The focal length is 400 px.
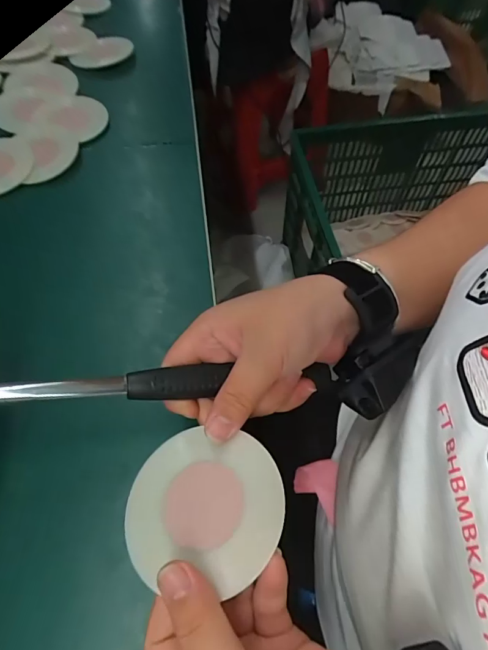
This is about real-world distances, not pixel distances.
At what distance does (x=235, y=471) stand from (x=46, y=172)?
0.379 metres

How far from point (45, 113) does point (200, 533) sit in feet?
1.603

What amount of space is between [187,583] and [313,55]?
1.231 m

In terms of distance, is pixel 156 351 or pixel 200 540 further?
pixel 156 351

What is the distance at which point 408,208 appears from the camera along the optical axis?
1.260 m

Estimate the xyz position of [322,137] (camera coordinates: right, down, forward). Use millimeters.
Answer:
(199, -476, 1010)

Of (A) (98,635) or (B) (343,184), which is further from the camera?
(B) (343,184)

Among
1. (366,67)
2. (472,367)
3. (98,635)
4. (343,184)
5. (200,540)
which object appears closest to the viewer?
(472,367)

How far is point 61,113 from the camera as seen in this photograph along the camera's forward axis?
473 millimetres

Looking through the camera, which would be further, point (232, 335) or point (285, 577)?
point (232, 335)

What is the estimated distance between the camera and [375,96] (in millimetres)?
1397

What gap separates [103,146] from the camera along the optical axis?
0.458m

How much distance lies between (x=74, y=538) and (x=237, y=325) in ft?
0.567

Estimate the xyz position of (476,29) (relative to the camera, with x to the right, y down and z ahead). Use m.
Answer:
(0.867, -1.104, 1.487)

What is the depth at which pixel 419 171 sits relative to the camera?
1142mm

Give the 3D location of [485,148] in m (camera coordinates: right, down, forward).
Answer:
(0.666, -0.487, 1.098)

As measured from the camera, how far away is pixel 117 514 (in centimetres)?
26.4

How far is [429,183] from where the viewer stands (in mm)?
1188

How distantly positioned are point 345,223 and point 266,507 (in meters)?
1.134

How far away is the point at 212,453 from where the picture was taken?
9.13 inches

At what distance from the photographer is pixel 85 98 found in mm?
486

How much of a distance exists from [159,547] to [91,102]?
1.629 ft

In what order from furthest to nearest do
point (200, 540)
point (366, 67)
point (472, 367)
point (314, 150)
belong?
point (366, 67) → point (314, 150) → point (200, 540) → point (472, 367)
